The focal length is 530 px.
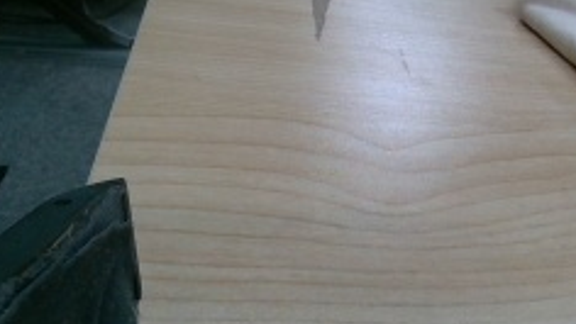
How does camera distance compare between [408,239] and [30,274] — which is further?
[408,239]

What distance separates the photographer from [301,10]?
0.776 ft

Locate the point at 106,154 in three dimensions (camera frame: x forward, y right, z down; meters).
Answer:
(0.166, -0.054, -0.002)

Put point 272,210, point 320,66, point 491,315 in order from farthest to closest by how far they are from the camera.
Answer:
point 320,66, point 272,210, point 491,315

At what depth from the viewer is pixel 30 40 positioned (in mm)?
1384

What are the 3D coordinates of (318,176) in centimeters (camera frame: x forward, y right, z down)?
(16.5, 1.0, 0.5)

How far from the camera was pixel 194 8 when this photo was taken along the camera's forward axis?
0.23 metres

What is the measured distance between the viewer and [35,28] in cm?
142.4

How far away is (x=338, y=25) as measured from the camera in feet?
0.76

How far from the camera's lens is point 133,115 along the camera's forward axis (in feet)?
0.59

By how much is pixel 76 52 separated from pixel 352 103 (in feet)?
4.29

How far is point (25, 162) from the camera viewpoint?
1101mm

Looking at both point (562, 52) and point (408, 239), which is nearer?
point (408, 239)

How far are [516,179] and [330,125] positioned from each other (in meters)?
0.07

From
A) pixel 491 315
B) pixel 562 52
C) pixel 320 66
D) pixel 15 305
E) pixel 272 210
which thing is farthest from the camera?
pixel 562 52

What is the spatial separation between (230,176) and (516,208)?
0.09 m

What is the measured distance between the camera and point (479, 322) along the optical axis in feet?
0.43

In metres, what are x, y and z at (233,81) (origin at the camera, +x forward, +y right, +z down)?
(0.196, -0.019, -0.029)

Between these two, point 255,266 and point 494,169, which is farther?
point 494,169

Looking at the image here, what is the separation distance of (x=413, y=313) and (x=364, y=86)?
3.81 inches

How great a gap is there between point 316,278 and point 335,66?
0.323ft

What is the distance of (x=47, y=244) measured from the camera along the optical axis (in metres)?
0.07
